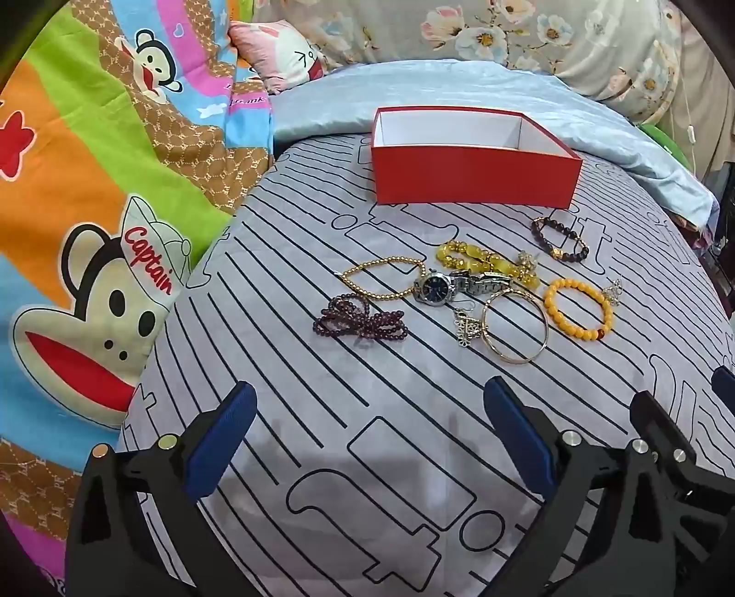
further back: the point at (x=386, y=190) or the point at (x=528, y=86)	point at (x=528, y=86)
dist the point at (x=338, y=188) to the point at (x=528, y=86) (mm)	901
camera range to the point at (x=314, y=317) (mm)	204
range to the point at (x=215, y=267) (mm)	251
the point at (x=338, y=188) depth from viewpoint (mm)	313
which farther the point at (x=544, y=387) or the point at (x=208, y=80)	point at (x=208, y=80)
